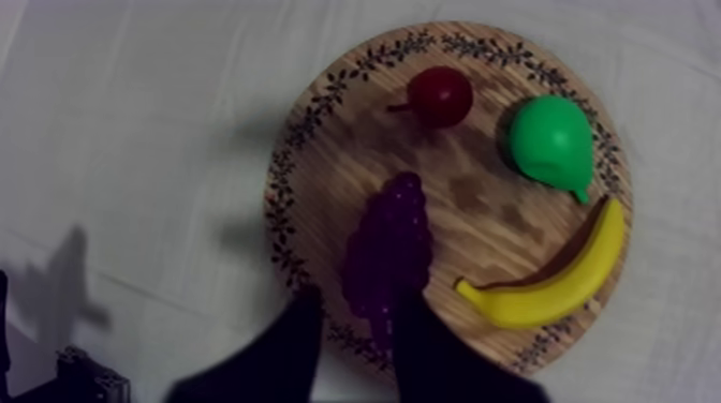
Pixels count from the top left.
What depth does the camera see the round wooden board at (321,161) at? 32.9 cm.
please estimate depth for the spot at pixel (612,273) 29.4 cm.
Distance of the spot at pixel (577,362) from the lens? 31.1 cm.
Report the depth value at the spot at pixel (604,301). 29.9 cm.
